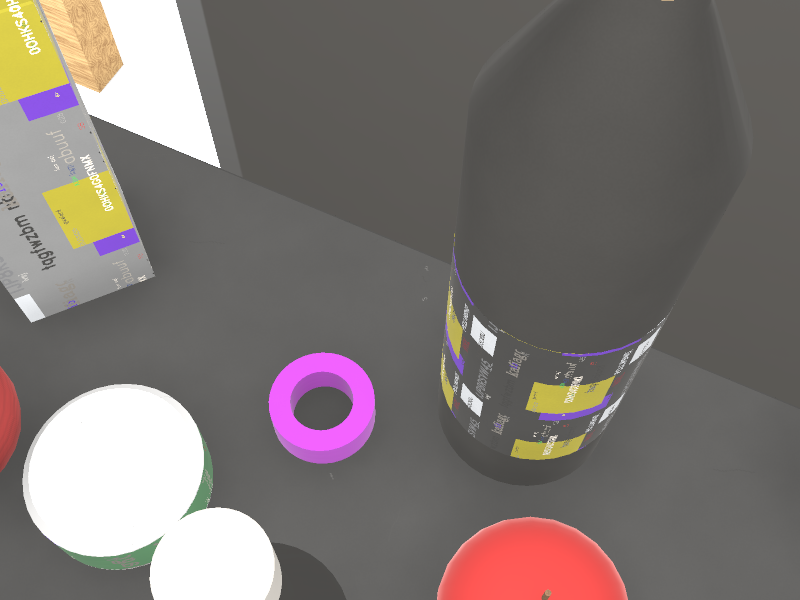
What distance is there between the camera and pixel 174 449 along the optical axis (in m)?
0.446

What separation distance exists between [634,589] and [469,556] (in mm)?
104

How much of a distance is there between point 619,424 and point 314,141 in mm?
494

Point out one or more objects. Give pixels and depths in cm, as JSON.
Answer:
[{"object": "can", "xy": [116, 474], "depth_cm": 44.0}]

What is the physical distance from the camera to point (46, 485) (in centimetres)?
43.8

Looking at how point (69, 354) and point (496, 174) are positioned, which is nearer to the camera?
point (496, 174)

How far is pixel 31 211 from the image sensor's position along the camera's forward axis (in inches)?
17.50

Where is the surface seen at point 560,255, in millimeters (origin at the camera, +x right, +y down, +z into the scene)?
(49, -14, 285)

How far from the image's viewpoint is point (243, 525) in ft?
0.761

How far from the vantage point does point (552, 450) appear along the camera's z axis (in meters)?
0.430

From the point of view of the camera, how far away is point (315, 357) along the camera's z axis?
0.488 m

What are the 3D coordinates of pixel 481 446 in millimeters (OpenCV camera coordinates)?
(39, 70, 448)

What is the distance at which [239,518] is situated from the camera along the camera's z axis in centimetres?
23.3

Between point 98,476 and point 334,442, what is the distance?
112 millimetres

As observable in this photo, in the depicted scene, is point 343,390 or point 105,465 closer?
point 105,465

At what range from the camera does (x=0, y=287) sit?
528 millimetres

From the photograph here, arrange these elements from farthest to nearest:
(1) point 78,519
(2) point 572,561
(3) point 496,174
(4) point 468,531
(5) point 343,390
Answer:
(5) point 343,390 → (4) point 468,531 → (1) point 78,519 → (2) point 572,561 → (3) point 496,174

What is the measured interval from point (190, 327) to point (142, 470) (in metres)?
0.100
